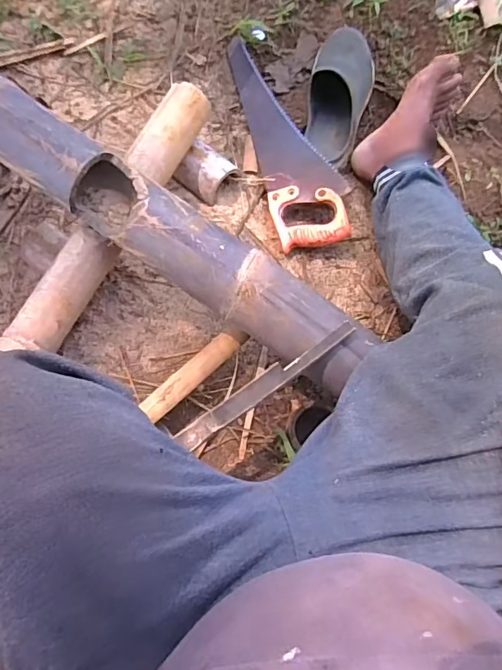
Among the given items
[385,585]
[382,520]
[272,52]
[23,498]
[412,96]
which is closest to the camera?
[23,498]

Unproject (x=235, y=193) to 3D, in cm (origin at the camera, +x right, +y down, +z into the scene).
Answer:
(-2.6, -24.0, 82.4)

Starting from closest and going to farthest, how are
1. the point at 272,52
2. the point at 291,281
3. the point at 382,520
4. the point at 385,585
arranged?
the point at 385,585 < the point at 382,520 < the point at 291,281 < the point at 272,52

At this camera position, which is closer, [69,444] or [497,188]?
[69,444]

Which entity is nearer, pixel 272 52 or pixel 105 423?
pixel 105 423

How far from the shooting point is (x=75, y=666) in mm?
316

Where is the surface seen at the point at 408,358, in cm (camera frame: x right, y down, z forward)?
(16.6, 2.5, 51.2)

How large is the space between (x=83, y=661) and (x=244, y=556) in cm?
13.5

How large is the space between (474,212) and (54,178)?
64.5cm

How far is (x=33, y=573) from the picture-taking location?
0.292m

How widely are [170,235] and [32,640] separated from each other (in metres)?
0.440

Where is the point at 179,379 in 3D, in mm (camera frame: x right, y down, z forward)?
(-100, 62, 680)

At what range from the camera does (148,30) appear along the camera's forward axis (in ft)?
3.126

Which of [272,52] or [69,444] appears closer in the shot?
[69,444]

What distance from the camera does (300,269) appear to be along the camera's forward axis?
0.779 metres

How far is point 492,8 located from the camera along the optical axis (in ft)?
2.946

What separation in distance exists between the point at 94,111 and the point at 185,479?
0.769m

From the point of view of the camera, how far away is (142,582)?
1.096 ft

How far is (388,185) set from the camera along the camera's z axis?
723mm

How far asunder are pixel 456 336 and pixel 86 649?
41.5 cm

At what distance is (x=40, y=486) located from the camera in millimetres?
291

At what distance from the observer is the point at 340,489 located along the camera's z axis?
44.9cm

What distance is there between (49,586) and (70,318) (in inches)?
17.79
